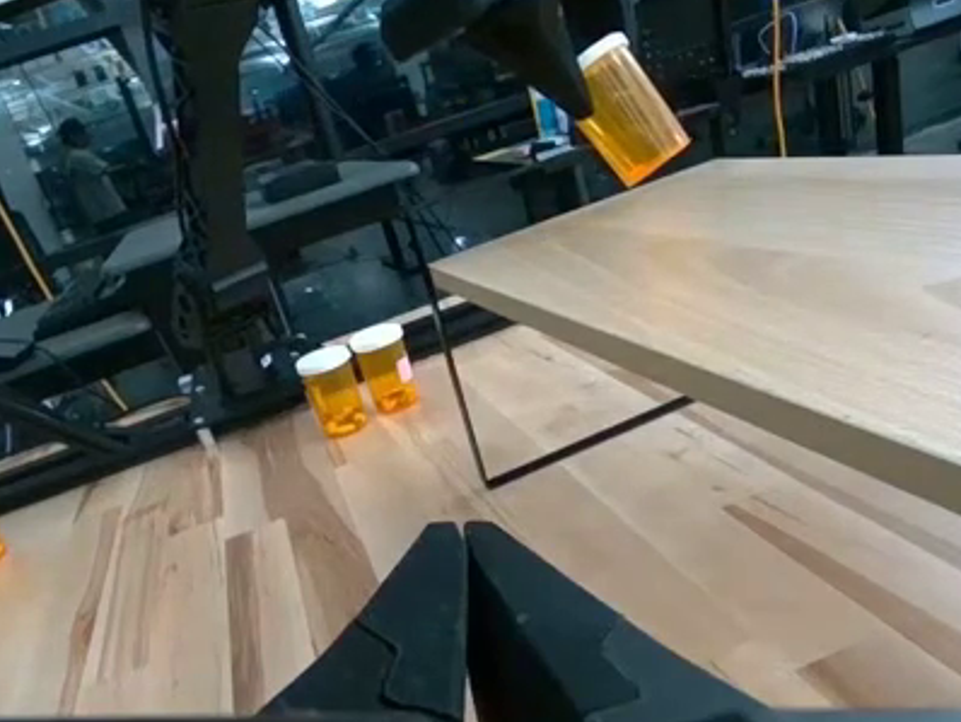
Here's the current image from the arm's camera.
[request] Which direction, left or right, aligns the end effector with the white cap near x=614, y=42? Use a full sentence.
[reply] With the gripper as reference, the white cap near x=614, y=42 sits to the right.
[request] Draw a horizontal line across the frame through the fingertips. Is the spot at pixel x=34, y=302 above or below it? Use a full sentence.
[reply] In the frame, the spot at pixel x=34, y=302 is above the fingertips.
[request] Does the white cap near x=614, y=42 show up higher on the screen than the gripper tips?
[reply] Yes.
